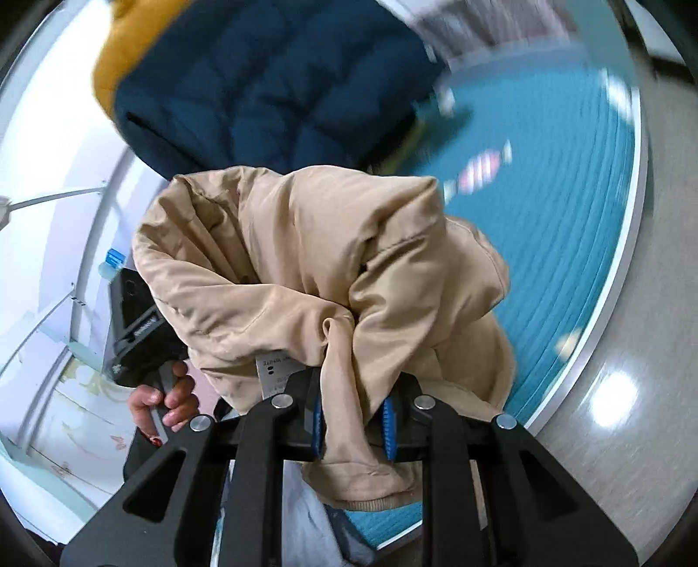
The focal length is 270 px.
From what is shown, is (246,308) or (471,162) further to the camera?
(471,162)

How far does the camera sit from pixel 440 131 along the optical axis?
575 mm

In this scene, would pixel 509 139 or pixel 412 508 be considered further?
pixel 509 139

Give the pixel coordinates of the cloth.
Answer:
[211, 305]

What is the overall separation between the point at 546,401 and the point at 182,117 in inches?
26.38

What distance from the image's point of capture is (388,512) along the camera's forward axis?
0.269m

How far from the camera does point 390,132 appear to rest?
2.131ft

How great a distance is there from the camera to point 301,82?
0.409 meters

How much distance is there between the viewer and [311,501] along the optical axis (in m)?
0.347

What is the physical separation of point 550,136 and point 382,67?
0.345 meters

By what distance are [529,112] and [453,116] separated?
235mm

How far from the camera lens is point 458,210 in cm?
43.2

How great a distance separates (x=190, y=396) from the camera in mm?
236

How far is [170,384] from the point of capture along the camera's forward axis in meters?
0.221

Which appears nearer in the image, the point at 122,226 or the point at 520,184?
the point at 520,184

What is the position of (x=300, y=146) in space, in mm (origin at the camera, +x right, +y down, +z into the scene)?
(-97, -269, 468)

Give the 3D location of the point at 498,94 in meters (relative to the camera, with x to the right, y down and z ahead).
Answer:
(0.353, -0.452, 0.444)

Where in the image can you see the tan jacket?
(314, 262)

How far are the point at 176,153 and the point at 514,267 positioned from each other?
0.554 m
